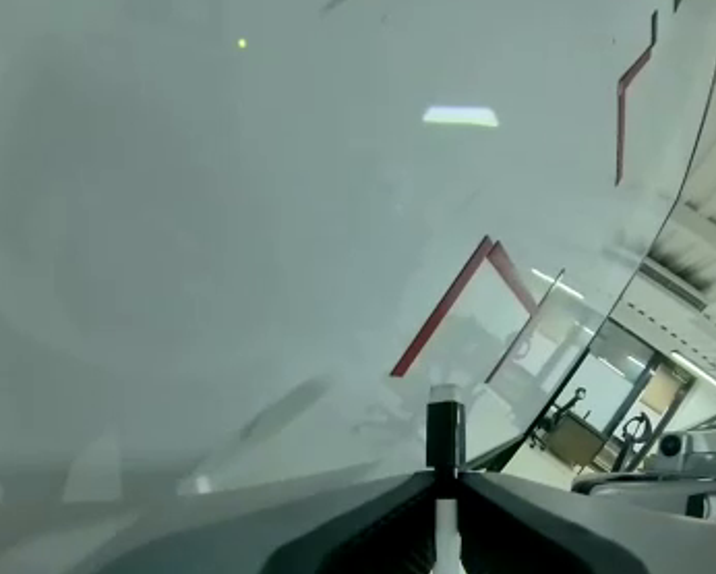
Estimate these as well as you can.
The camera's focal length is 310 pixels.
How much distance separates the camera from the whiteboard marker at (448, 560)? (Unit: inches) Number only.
3.4

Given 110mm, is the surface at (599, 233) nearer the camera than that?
No.

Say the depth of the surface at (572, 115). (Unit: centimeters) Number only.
12.5

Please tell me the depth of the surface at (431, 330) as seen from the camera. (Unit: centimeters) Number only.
14.9

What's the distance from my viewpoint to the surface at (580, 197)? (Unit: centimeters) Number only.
17.9

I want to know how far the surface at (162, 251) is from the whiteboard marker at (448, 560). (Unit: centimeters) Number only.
13.0

